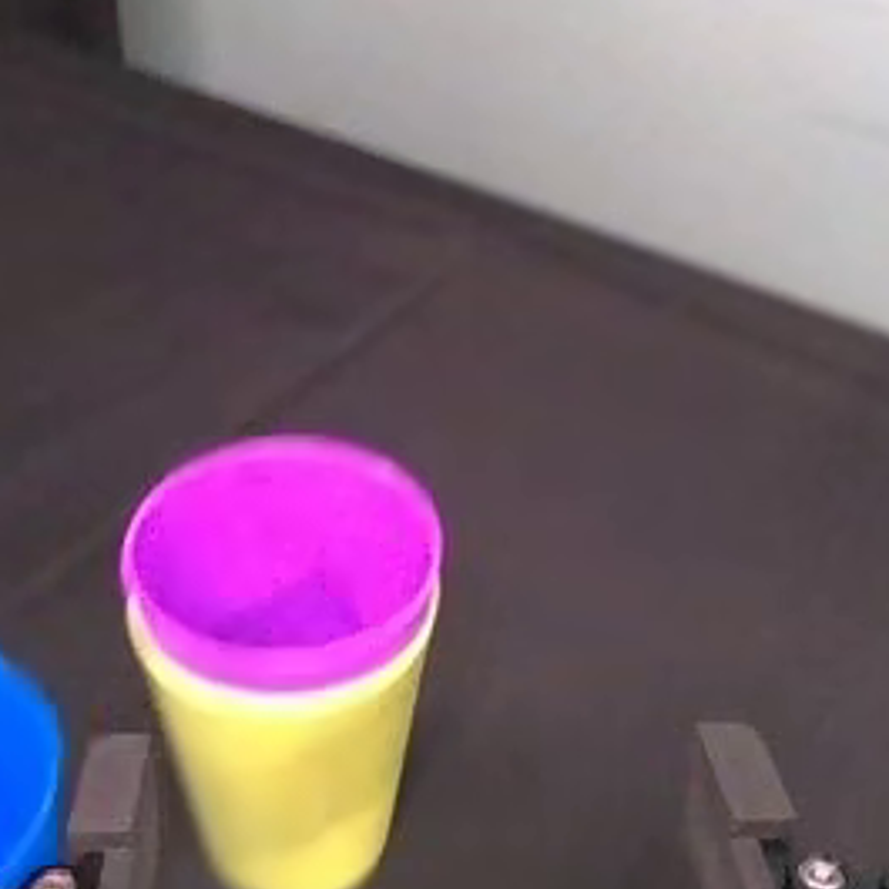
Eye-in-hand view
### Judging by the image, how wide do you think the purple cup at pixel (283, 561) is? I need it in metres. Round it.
about 0.06 m

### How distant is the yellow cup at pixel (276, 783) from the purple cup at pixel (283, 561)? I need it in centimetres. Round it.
about 5 cm

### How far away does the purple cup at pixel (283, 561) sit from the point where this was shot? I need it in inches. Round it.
about 12 in

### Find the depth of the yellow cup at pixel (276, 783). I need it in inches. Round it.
about 10 in

